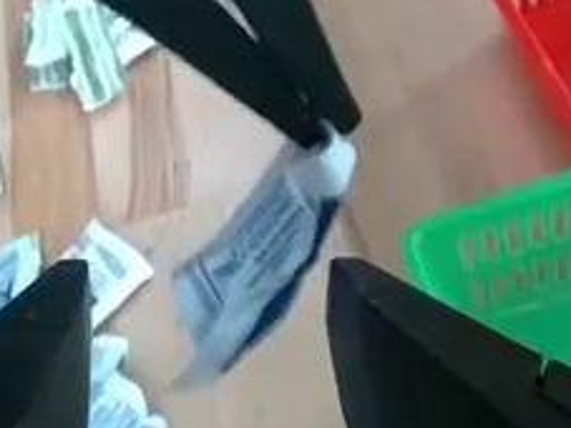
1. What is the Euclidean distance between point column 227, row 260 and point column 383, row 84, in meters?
about 0.242m
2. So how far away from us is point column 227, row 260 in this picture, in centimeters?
about 12.2cm
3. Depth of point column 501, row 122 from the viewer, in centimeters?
about 33.1cm
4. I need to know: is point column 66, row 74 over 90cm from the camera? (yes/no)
no
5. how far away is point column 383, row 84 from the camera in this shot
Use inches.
about 13.8in
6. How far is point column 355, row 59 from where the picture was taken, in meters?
about 0.361m
